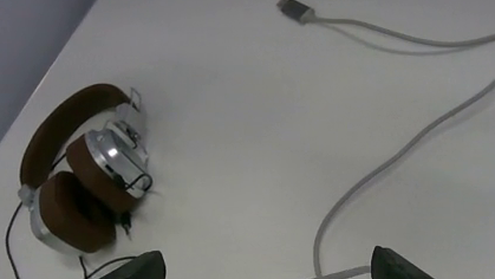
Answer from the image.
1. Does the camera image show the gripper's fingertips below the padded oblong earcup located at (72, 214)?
yes
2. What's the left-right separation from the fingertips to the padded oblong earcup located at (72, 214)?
176 millimeters left
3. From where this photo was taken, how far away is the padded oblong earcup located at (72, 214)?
401 millimeters
